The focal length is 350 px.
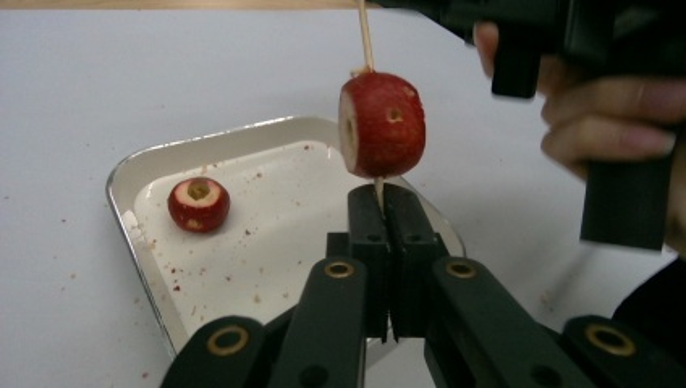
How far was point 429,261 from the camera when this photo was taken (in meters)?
0.07

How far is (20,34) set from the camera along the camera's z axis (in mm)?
277

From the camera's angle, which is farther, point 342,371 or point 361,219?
point 361,219

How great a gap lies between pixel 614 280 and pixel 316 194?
19.9cm

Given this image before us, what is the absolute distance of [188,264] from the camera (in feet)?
0.55

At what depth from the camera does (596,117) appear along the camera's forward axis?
0.12 m

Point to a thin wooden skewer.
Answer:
[366, 37]

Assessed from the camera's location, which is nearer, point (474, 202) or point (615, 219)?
point (615, 219)

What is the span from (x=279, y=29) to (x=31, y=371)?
367 millimetres

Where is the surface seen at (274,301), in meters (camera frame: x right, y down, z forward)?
(-0.032, 0.050, 0.162)

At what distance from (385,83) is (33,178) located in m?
0.20

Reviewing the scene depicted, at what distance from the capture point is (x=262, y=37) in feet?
1.21

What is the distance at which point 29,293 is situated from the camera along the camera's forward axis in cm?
14.6

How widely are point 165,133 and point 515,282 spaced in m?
0.24

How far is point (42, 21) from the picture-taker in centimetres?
29.8

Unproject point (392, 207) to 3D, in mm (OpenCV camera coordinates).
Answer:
(12, 3, 86)

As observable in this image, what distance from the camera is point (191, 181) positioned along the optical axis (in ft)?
0.59

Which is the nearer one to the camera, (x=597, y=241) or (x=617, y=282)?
(x=597, y=241)
